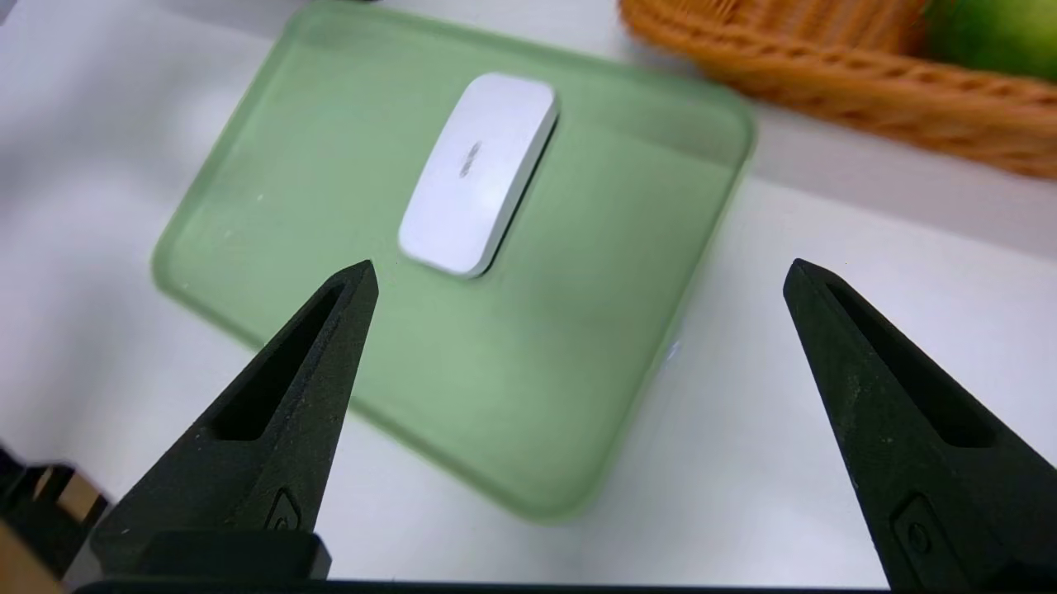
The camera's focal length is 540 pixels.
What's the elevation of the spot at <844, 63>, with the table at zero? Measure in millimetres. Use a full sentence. Measured up from the table, the spot at <844, 63> is at 89 millimetres.
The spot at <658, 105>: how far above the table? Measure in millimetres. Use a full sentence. Measured up from the table, the spot at <658, 105> is at 0 millimetres.
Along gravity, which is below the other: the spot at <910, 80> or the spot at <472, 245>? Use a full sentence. The one that's lower is the spot at <472, 245>.
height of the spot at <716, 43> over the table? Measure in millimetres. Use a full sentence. The spot at <716, 43> is 86 millimetres above the table.
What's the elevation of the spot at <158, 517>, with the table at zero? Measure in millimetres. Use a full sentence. Relative to the table, the height of the spot at <158, 517> is 248 millimetres.
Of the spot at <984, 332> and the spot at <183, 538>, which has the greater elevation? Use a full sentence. The one that's higher is the spot at <183, 538>.
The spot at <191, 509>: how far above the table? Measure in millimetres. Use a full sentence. The spot at <191, 509> is 247 millimetres above the table.
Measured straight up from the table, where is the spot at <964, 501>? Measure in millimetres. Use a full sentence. The spot at <964, 501> is 218 millimetres above the table.
